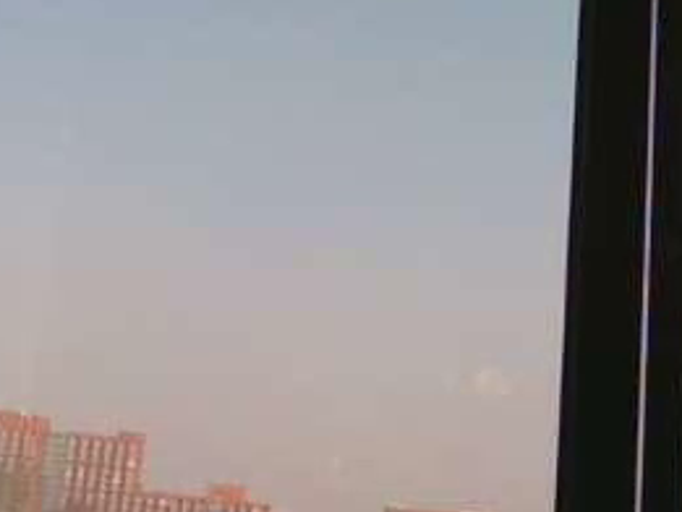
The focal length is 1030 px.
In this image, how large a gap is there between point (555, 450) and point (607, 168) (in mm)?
369

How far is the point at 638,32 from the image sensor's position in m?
1.40

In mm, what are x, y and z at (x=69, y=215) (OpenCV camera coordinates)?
(-321, -46, 1236)

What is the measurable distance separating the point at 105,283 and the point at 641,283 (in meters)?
0.66

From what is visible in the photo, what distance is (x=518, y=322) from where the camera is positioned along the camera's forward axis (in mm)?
1273

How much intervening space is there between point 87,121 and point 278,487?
1.630 feet

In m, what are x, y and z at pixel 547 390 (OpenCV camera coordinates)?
(0.251, 0.165, 1.252)

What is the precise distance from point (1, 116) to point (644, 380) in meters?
0.84

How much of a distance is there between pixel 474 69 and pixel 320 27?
20.4cm

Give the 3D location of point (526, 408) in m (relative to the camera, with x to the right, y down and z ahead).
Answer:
(0.224, 0.186, 1.243)

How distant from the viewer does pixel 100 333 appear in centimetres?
120.1

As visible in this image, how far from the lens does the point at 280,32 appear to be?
1344 millimetres

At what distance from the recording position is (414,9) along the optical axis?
1378 mm

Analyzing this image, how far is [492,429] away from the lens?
1231mm

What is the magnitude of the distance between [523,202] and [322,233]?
259mm

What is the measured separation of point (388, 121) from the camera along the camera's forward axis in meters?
1.33

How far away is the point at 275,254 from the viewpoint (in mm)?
1257

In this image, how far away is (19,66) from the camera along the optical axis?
1.28 m
